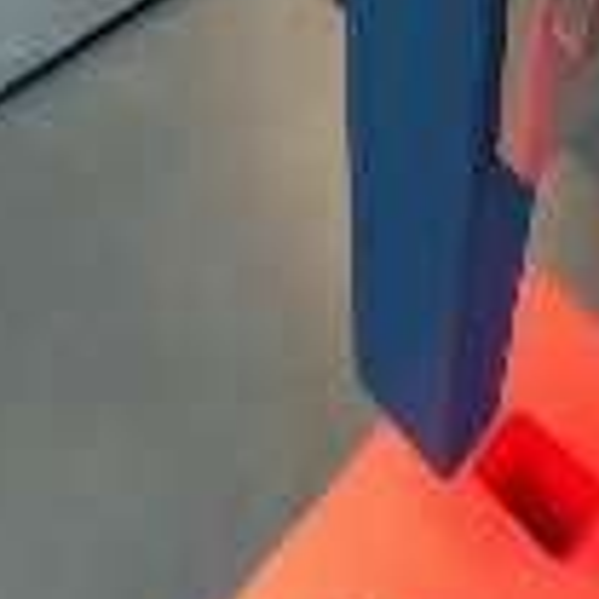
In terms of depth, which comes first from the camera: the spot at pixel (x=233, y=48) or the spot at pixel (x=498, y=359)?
the spot at pixel (x=498, y=359)
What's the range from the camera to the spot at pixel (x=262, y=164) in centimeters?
~41.3 cm
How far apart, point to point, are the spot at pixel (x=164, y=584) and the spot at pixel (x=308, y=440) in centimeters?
~6.3 cm
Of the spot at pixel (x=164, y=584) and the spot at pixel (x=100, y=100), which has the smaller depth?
the spot at pixel (x=164, y=584)
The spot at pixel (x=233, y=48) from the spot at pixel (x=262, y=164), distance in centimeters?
~6.5 cm
